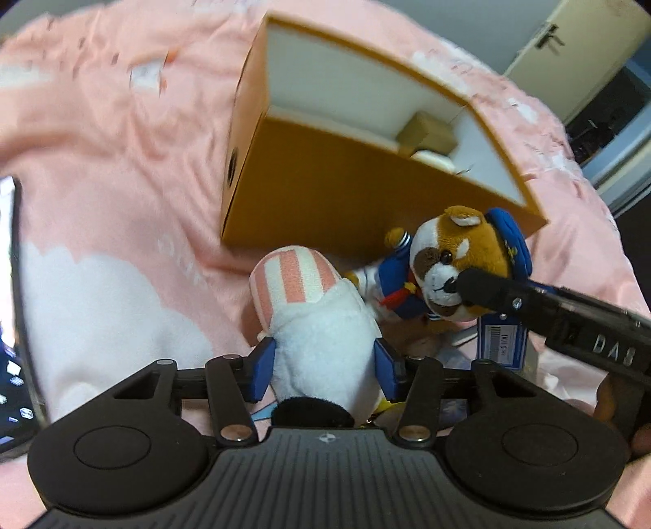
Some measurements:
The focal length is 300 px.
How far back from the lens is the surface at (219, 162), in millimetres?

About 249 mm from the camera.

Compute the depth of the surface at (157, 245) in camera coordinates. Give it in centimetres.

14.1 cm.

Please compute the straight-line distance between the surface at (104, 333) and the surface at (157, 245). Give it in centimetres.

~5.8 cm

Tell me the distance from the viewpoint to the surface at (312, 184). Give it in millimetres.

The depth is 178 mm.

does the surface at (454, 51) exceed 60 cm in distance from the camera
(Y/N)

Y.

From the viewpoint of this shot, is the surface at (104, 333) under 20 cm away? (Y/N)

Y.

